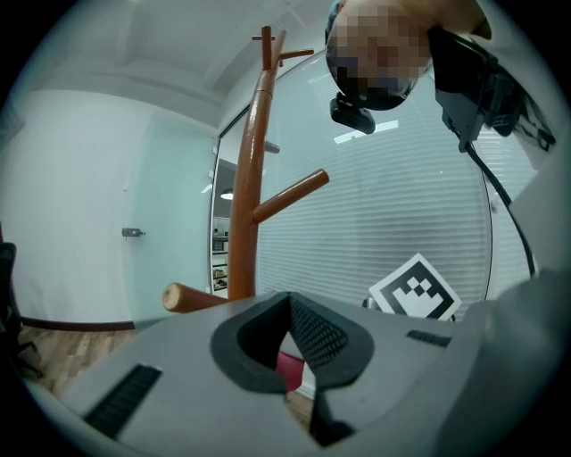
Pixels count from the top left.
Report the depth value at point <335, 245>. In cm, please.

47 cm.

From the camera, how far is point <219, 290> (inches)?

64 in.

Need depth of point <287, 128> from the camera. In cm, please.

65 cm.

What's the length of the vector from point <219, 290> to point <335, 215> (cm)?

183 cm.

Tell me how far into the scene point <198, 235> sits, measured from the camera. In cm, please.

118 cm.

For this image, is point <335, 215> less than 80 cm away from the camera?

Yes.

